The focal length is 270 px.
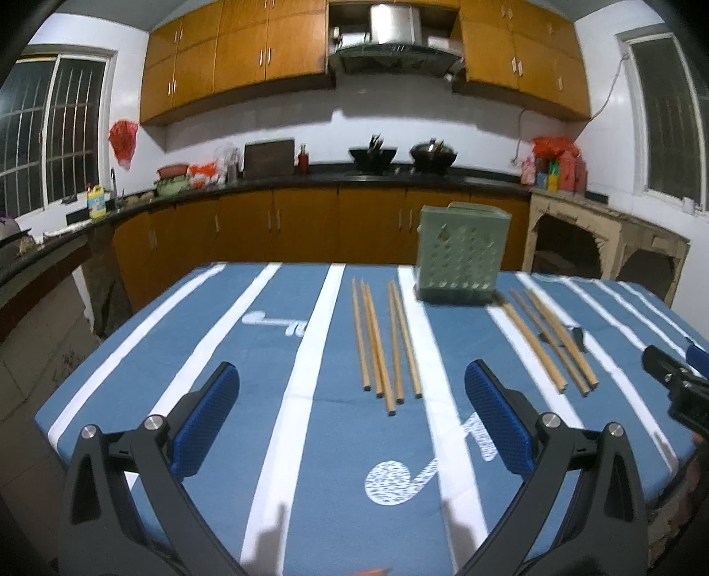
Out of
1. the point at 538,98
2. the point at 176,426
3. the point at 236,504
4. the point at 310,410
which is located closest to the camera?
the point at 176,426

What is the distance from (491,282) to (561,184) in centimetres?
190.7

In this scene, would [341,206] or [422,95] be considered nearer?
[341,206]

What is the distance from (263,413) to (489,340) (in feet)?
0.902

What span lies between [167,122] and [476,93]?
2608 mm

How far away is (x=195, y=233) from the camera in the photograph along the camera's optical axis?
1616mm

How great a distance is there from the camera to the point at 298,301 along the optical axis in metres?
0.414

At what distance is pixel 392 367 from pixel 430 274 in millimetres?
173

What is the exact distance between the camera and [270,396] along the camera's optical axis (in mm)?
237

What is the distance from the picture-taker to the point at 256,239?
5.289 ft

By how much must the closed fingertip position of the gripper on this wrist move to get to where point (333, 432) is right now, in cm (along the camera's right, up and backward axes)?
(-1.7, -8.4, -7.2)

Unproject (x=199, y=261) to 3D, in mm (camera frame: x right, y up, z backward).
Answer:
(-1104, 196, -1711)

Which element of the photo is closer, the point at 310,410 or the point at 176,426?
the point at 176,426

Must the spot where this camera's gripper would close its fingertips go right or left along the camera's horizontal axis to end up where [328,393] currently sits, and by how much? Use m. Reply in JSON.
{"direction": "left", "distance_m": 0.024}

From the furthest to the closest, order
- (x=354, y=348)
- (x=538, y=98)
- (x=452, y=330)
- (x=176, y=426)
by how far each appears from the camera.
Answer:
(x=538, y=98) > (x=452, y=330) > (x=354, y=348) > (x=176, y=426)

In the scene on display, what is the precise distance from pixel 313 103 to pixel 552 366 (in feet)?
7.140

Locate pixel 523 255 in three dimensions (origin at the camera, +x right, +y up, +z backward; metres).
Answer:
(1.096, 0.218, -1.507)

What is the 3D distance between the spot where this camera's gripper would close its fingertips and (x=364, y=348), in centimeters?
17.8

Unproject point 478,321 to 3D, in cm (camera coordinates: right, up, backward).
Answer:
(17.7, -4.5, -35.8)

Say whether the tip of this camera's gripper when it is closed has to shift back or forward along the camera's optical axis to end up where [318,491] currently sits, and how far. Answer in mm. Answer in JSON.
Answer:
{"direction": "forward", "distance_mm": 22}

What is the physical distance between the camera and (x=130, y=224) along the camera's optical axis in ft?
3.732

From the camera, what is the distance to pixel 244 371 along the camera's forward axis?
10.51 inches

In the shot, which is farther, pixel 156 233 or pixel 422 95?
pixel 422 95

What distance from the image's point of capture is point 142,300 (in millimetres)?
1300

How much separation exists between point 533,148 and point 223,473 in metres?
2.536

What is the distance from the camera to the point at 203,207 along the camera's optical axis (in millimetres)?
1534

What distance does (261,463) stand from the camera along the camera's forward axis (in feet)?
0.557
